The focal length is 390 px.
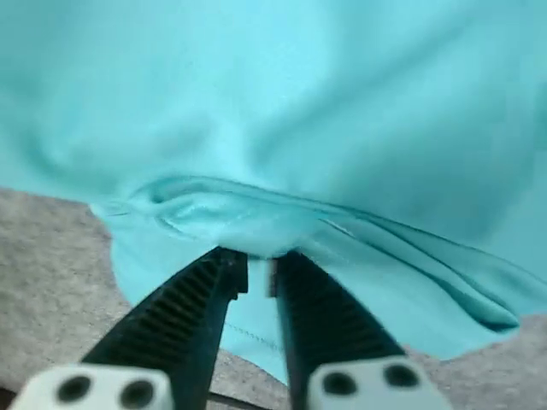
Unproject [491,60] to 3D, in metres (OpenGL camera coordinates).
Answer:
(0.052, 0.033, -0.091)

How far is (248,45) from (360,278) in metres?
0.08

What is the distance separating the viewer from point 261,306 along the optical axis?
15.3cm

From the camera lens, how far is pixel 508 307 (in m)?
0.13

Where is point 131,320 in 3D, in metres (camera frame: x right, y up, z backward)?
(-0.032, -0.028, -0.089)

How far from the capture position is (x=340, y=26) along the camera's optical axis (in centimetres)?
8.9

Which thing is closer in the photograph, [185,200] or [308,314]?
[308,314]

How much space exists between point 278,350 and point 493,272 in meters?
0.09

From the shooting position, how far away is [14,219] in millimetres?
142

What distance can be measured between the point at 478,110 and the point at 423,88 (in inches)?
0.61

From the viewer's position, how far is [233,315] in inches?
6.24

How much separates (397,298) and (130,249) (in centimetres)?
9.5

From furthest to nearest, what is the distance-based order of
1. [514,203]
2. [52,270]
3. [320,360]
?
[52,270]
[514,203]
[320,360]

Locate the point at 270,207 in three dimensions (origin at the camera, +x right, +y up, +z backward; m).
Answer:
(0.000, -0.002, -0.118)

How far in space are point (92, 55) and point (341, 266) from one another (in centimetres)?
9.3

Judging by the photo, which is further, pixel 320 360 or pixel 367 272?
pixel 367 272

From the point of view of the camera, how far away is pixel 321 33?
0.294 ft

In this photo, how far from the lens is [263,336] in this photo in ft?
0.54

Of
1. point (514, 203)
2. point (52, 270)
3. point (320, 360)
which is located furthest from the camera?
point (52, 270)

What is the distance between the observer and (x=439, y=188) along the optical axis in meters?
0.11

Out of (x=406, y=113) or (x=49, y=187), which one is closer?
(x=406, y=113)

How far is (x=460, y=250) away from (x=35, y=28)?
0.437ft

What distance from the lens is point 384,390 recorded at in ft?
0.23
